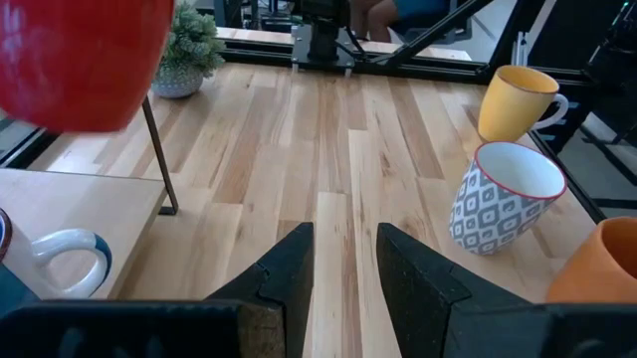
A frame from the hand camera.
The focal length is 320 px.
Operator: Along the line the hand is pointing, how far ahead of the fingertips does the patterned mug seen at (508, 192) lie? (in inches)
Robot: about 6.7 inches
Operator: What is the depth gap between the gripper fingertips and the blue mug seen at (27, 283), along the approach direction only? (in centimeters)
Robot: about 4.2 centimeters
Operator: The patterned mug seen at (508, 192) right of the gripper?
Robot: yes
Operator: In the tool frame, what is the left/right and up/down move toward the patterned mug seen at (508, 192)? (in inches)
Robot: right by 6.2 inches / down by 2.0 inches
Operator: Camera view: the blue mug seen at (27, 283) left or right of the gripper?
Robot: left
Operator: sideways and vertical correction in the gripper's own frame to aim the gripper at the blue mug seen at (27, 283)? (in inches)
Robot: left by 6.5 inches / down by 2.1 inches
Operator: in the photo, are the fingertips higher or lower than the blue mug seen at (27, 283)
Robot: higher
